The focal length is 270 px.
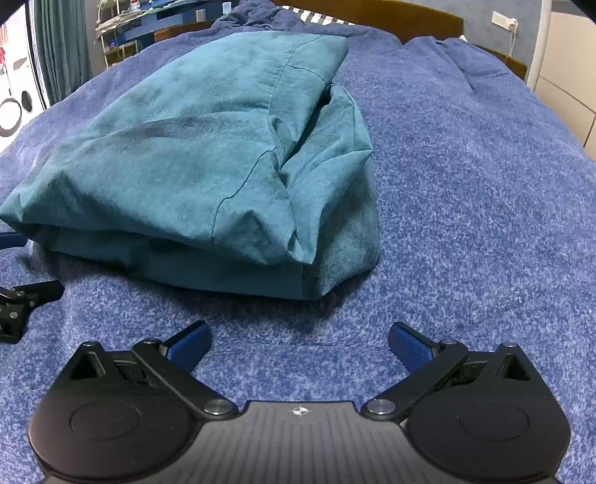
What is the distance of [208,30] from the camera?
1.110 meters

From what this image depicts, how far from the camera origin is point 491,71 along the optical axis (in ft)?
2.298

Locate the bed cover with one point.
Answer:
(465, 178)

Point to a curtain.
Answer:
[60, 48]

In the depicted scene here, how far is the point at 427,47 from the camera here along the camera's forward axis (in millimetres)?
988

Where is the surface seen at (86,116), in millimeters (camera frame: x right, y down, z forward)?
(-633, -430, 572)

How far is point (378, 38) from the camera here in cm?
119.7

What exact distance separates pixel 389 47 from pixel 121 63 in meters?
1.283

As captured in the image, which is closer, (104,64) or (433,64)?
(433,64)

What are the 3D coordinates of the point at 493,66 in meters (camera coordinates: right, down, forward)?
(0.791, -0.791, 0.719)

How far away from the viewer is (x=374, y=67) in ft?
1.842

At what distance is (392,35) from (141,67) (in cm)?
140.0

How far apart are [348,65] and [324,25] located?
118.2 cm

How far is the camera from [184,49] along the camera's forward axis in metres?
0.925

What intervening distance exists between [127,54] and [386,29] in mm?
2331

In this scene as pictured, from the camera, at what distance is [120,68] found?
750 millimetres

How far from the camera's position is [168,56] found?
865 millimetres
